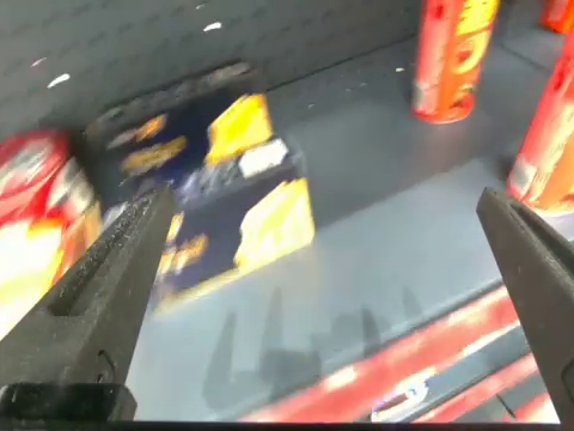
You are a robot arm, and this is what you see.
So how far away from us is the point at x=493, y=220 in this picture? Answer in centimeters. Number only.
11.2
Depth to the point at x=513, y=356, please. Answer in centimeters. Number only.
67.2
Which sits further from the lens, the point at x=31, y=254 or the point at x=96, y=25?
point at x=96, y=25
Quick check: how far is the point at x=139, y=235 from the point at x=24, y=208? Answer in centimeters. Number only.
27.8
